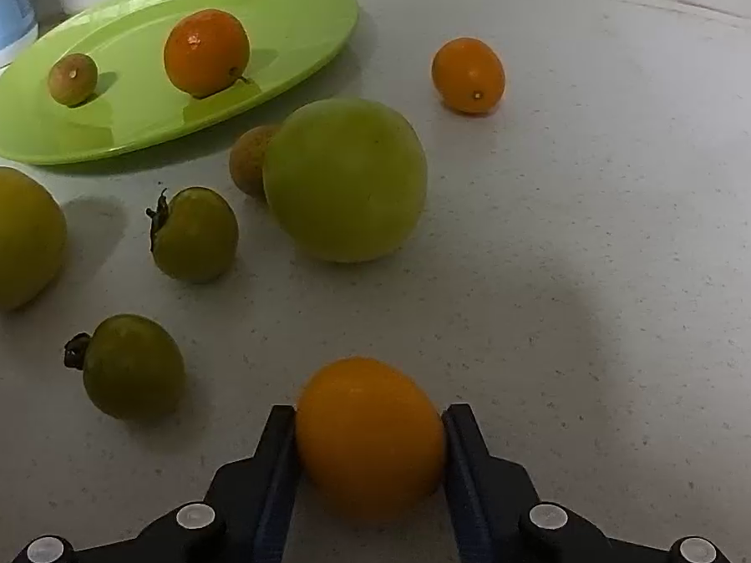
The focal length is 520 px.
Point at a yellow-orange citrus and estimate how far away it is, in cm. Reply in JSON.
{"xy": [369, 438], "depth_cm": 9.8}
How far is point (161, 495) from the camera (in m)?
0.118
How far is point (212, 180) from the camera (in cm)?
19.2
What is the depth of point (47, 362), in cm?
14.2
